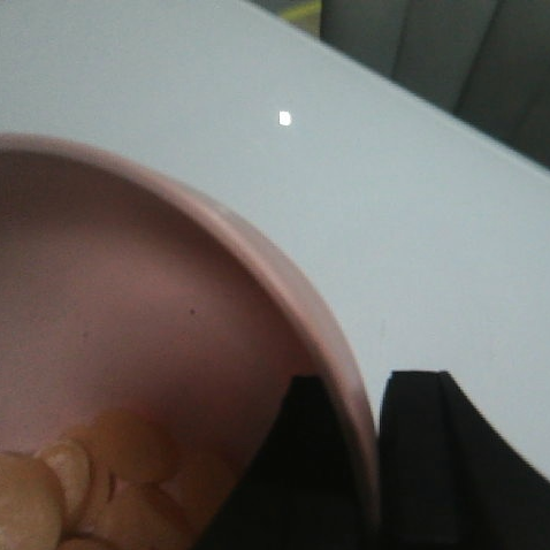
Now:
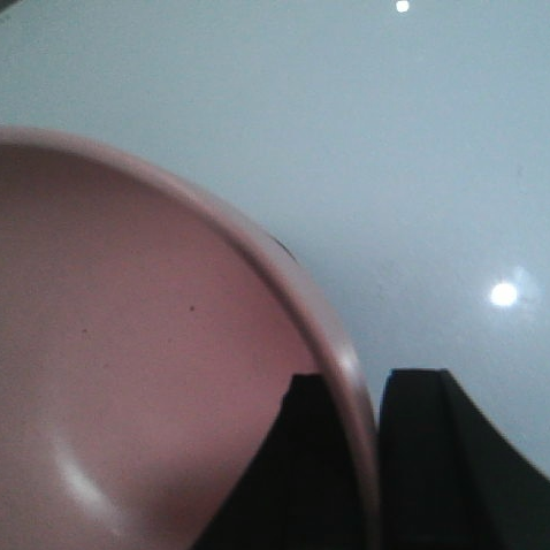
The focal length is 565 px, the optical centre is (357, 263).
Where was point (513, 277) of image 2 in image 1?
hidden
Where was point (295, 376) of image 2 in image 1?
on the gripper
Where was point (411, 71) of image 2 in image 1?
[300, 209]
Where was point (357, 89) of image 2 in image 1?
[246, 213]
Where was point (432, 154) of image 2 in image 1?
hidden
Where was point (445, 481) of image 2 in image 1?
on the gripper
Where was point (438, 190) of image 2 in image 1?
hidden
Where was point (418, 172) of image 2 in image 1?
hidden
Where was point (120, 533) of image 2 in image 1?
out of view
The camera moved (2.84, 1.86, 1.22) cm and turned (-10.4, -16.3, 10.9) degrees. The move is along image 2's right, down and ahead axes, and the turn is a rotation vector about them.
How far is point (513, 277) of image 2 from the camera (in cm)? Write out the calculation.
Same point in image 1: hidden, so can't triangulate
Estimated depth ≈ 36.1 cm
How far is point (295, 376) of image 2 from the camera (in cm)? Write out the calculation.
Same point in image 1: it moves with the camera, so can't triangulate
Estimated depth ≈ 11.1 cm
